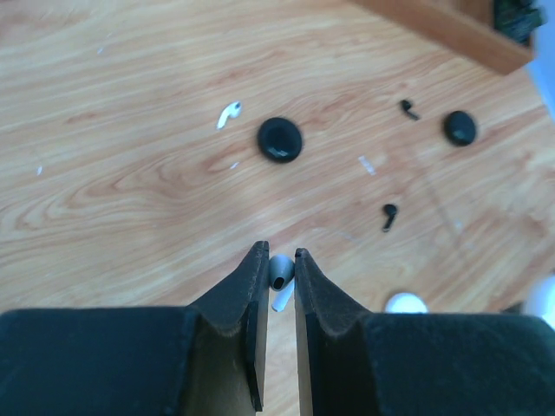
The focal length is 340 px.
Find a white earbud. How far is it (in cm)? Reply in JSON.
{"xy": [231, 112], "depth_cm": 34.2}
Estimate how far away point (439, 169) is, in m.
0.43
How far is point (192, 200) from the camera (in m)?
0.32
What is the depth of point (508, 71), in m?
0.51
